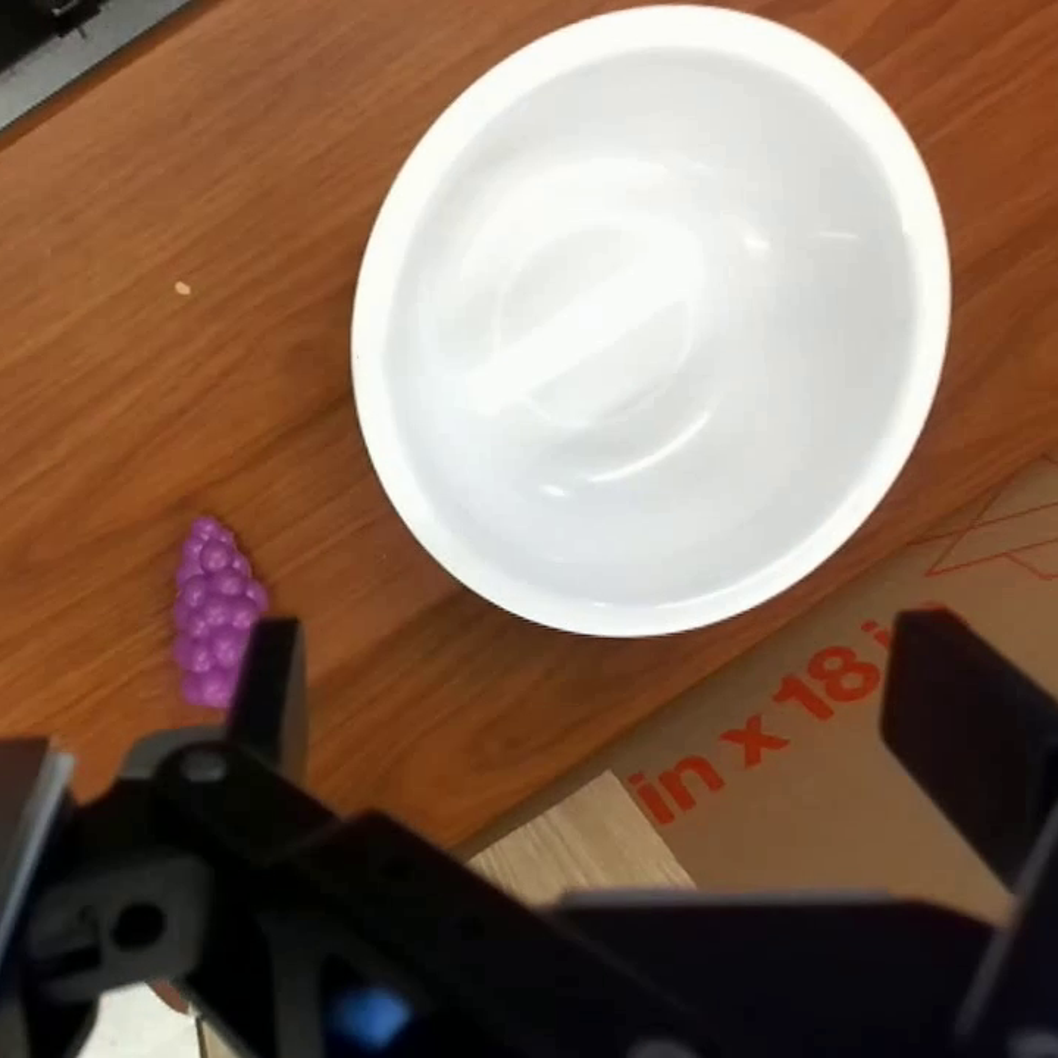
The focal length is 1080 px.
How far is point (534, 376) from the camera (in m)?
0.421
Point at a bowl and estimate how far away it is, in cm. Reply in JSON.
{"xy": [648, 617], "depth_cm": 38.2}
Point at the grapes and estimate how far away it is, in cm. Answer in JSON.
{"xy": [215, 612], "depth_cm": 39.7}
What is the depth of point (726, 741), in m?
0.457
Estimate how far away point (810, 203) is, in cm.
37.6
